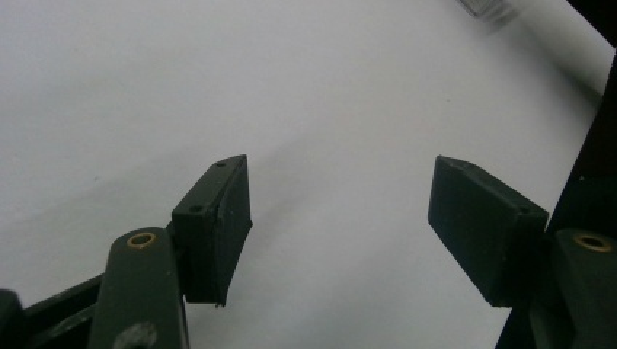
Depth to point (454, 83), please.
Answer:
252 millimetres.
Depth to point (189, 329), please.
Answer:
120 millimetres.
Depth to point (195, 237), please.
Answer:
71 millimetres.
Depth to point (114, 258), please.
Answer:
62 millimetres.
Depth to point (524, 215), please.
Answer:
70 millimetres.
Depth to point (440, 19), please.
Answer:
284 millimetres.
